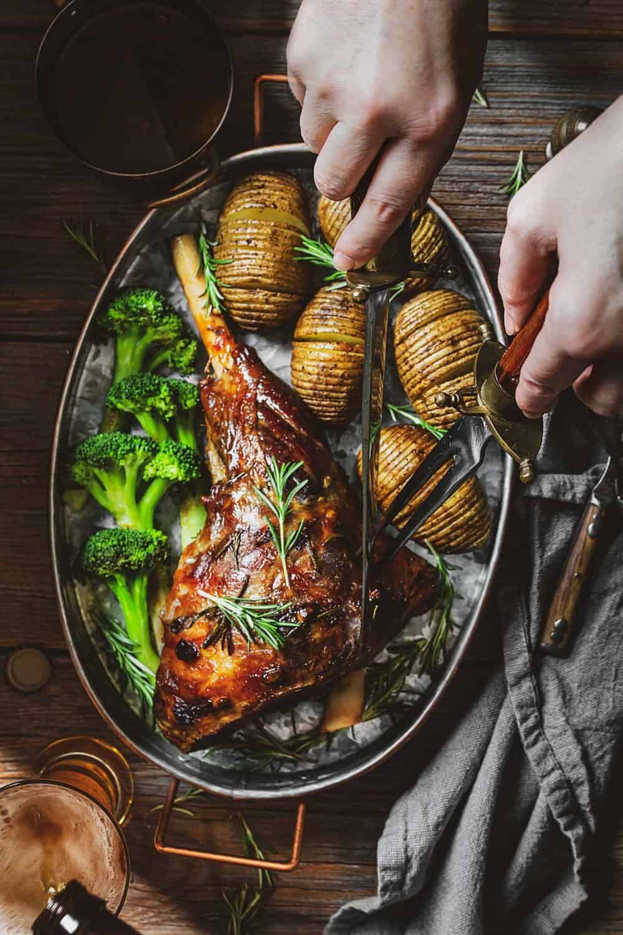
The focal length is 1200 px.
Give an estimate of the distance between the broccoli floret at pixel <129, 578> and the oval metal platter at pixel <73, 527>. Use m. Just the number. 0.048
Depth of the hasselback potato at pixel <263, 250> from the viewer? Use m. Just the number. 0.694
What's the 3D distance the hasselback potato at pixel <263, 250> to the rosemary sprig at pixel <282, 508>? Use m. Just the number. 0.151
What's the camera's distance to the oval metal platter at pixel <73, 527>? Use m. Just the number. 0.727
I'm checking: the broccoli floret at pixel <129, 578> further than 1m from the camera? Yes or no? No
